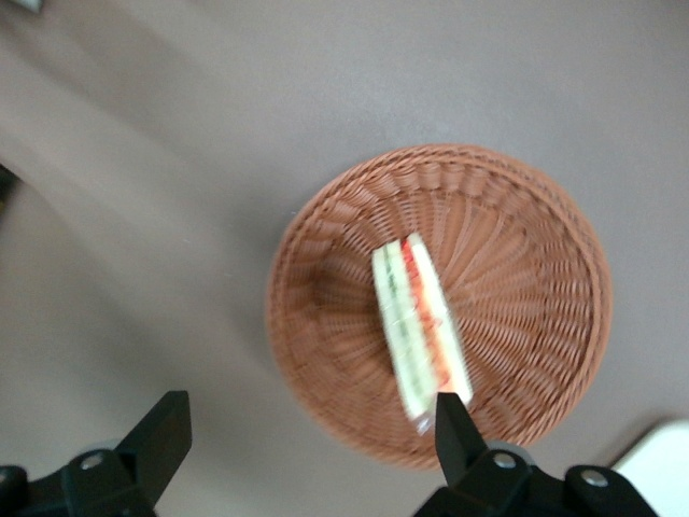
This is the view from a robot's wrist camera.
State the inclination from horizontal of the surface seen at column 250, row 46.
Approx. 0°
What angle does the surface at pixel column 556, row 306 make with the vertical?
Approx. 28°
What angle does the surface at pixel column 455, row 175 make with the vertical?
Approx. 31°
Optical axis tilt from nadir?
Approx. 12°
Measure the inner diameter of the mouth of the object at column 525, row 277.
Approx. 27.1 centimetres
